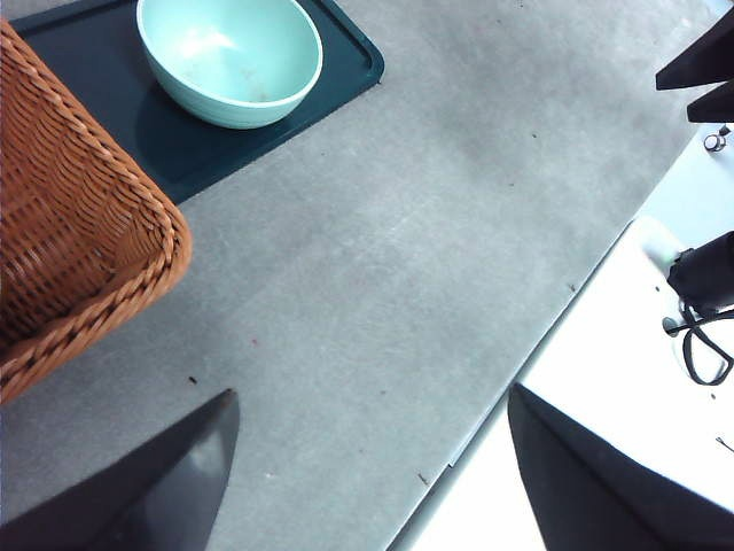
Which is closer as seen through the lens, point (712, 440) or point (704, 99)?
point (704, 99)

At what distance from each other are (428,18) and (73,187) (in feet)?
1.26

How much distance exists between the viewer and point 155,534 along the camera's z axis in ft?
0.28

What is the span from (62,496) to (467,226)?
1.276 feet

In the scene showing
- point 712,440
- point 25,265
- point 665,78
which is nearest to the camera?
point 25,265

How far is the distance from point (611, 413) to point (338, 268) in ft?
0.81

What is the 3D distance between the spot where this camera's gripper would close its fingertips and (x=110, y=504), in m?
0.06

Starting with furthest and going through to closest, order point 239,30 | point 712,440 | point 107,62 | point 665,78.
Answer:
point 712,440
point 239,30
point 107,62
point 665,78

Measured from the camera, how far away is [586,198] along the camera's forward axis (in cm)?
51.2

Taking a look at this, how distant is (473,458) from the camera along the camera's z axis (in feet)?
1.18

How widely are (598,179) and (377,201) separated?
25.4 cm

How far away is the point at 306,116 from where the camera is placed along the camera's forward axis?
41.5cm

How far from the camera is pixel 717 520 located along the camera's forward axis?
7.0 cm

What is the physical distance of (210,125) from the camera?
14.98 inches

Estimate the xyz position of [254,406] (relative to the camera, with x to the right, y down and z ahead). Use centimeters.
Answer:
(-7.4, 8.0, 31.8)

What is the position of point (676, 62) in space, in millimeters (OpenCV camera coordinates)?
(188, -134, 327)

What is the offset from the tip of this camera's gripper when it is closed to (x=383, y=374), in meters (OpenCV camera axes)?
(0.004, 0.038, 0.235)

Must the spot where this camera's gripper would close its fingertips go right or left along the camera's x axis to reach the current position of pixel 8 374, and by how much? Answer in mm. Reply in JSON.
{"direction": "left", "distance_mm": 159}

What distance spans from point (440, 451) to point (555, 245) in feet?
0.73

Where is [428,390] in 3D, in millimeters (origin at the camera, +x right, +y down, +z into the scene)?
(37, 81, 367)

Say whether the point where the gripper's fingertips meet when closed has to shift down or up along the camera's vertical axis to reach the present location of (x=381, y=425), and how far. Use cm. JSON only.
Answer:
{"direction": "down", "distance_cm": 6.9}

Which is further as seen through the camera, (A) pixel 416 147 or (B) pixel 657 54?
(B) pixel 657 54

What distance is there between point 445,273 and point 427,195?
0.07 meters

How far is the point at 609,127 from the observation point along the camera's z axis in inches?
22.47

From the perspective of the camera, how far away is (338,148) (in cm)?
42.0

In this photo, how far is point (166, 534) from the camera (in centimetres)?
8.8
